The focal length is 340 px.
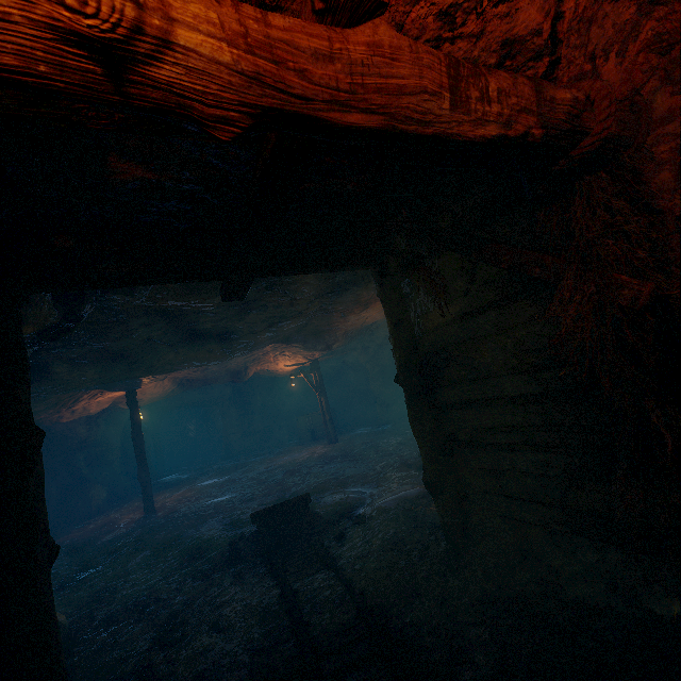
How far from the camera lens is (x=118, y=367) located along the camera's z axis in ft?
28.7

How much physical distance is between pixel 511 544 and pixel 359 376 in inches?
788

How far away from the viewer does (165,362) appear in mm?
9461

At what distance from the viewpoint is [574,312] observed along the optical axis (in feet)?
7.89

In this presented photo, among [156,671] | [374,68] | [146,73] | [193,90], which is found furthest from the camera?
[156,671]

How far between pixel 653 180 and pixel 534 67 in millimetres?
1108

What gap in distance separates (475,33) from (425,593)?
528 centimetres

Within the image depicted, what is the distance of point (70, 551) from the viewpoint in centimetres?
1023

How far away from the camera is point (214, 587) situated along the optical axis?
554 centimetres

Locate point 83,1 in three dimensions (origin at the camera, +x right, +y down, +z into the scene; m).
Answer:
(-0.63, -0.83, 0.83)

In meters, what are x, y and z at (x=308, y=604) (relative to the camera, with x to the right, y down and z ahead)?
(-0.42, 3.42, 4.41)

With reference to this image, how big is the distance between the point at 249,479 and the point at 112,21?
1536 centimetres

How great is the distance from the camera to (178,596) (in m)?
5.59

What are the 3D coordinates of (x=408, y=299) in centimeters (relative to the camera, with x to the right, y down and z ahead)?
(108, -65, 543)

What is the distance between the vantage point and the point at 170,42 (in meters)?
0.98

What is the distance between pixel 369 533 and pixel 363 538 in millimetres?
188

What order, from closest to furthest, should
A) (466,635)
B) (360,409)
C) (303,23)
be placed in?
(303,23), (466,635), (360,409)

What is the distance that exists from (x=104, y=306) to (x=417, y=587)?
257 inches

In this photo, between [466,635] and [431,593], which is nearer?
[466,635]

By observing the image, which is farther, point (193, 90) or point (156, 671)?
point (156, 671)

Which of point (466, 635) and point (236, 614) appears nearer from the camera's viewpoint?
point (466, 635)

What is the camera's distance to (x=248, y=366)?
17812 mm

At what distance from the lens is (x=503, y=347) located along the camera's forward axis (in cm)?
381
